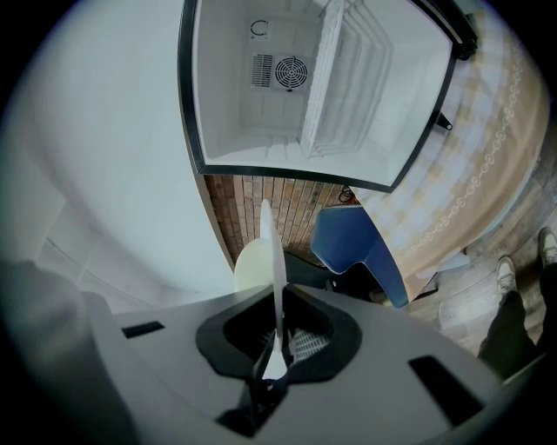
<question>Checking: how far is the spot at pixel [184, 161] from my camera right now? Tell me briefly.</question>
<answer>45 cm from the camera.</answer>
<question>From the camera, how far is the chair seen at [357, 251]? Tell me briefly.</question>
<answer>Roughly 73 cm.</answer>
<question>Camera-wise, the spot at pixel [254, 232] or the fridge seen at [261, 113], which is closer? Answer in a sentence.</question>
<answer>The closer one is the fridge seen at [261, 113].</answer>
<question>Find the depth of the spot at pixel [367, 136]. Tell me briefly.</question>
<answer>About 31 cm.</answer>
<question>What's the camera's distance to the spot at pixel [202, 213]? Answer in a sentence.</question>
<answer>That's 67 cm.</answer>
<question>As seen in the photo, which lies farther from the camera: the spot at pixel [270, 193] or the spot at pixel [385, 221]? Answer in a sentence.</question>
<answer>The farther one is the spot at pixel [270, 193].</answer>
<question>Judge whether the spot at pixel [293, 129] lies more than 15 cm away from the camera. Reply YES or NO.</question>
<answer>YES</answer>
